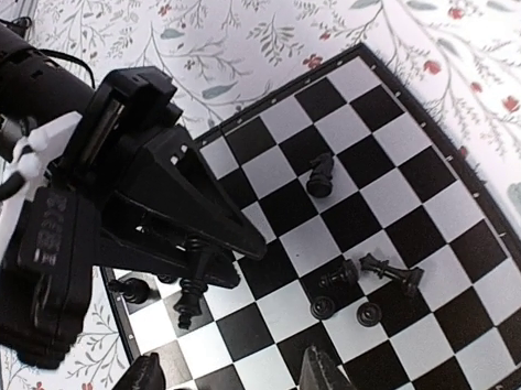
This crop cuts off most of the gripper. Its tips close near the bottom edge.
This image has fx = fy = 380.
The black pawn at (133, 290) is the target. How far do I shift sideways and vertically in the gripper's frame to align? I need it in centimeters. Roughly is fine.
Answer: 7 centimeters left, 10 centimeters down
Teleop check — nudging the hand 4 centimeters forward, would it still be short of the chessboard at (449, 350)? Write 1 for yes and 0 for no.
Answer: 1
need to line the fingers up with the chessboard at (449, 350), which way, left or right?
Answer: Right
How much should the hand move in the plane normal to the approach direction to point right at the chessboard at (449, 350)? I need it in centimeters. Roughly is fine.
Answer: 13 centimeters right, 9 centimeters down
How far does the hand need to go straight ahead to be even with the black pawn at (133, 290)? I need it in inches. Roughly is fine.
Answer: About 5 inches
